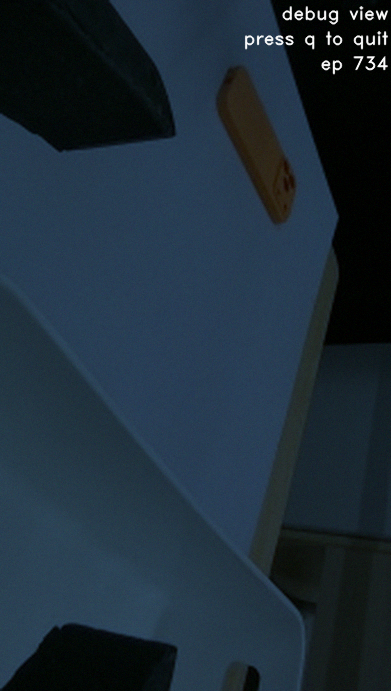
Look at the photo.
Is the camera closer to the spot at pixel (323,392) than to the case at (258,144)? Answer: No.
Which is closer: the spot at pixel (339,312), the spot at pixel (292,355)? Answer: The spot at pixel (292,355).
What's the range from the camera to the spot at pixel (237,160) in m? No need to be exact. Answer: 0.46 meters.
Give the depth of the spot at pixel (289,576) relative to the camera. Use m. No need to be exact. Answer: 1.76 meters.
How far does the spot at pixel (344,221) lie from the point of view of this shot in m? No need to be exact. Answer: 1.37 meters.
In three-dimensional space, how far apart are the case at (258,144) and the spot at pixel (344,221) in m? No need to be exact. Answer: 0.97 meters.
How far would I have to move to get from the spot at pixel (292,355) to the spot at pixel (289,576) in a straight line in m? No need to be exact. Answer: 1.47 meters.
